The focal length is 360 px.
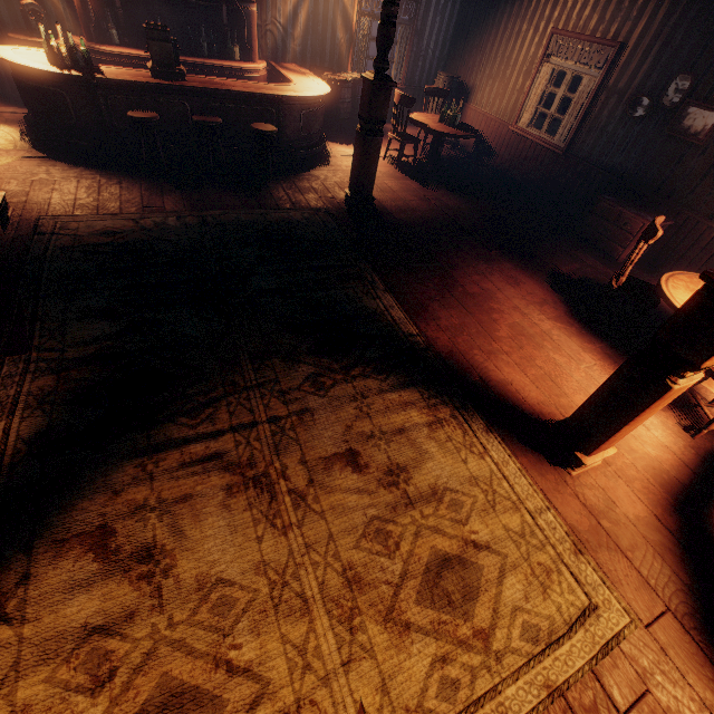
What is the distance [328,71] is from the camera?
783cm

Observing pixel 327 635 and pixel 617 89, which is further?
pixel 617 89

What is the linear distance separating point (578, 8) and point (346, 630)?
31.4 feet

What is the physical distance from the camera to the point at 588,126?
6.46 m

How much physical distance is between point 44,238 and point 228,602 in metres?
4.15

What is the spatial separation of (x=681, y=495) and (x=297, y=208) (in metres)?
5.36

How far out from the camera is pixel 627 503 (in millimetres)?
2732

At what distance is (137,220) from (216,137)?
7.13 feet

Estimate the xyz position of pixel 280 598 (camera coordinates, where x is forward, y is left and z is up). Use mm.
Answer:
(1944, 416, -1315)

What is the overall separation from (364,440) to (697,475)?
2.88 metres

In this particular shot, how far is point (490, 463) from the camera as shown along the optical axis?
9.02ft

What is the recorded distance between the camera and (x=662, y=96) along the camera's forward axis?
543 cm

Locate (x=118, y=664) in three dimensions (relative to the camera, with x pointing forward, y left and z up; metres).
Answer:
(1.67, 1.12, -1.44)

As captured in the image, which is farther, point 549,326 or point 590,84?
point 590,84

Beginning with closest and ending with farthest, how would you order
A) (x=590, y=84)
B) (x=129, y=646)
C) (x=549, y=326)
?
(x=129, y=646) → (x=549, y=326) → (x=590, y=84)

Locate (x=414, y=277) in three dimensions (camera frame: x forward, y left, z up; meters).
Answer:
(4.49, -0.72, 1.00)

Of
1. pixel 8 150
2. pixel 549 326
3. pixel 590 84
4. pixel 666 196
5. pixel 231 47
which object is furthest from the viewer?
pixel 231 47

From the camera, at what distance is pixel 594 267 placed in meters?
5.48

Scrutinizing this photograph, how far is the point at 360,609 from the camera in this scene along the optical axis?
1970 millimetres

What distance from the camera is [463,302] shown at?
4266 mm

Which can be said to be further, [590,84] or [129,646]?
[590,84]

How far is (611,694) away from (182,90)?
7.95 m

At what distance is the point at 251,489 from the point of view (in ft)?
7.61
